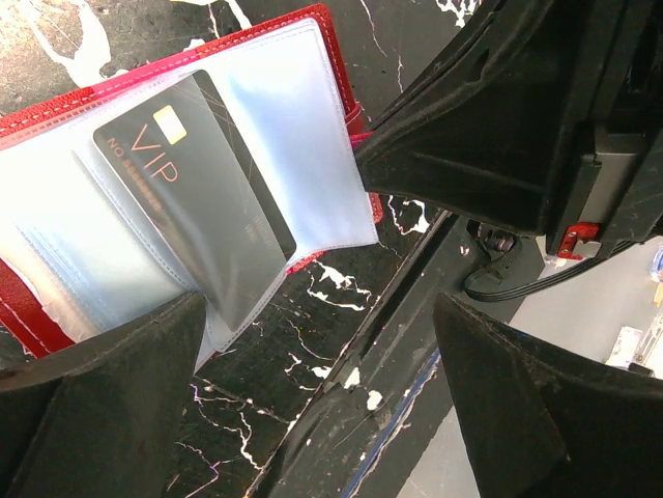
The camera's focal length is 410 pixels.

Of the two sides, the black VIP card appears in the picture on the left.
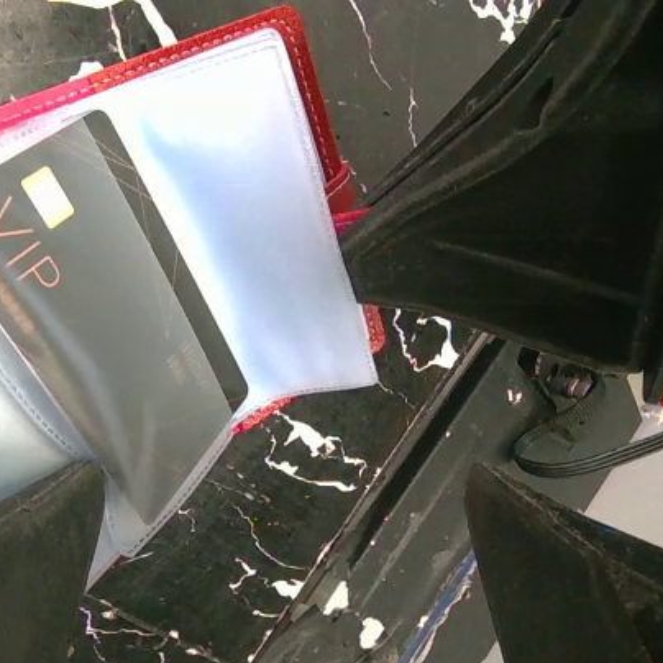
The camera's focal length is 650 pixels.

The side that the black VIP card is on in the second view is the left.
